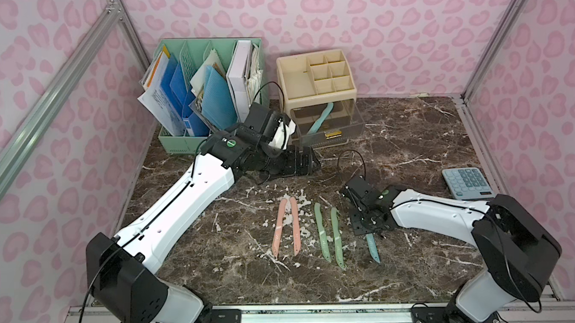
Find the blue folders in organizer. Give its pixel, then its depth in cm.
(178, 96), 99.7 cm
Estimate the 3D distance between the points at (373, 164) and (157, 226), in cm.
74.8
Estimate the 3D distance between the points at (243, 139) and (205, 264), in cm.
46.3
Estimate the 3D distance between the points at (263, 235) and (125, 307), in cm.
50.7
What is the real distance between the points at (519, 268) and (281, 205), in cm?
62.1
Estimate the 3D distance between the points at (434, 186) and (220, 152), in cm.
74.1
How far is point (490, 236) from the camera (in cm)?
45.5
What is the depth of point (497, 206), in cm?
48.9
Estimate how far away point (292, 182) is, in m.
1.007
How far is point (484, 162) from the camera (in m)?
1.070
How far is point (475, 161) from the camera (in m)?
1.051
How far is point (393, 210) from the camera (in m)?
0.622
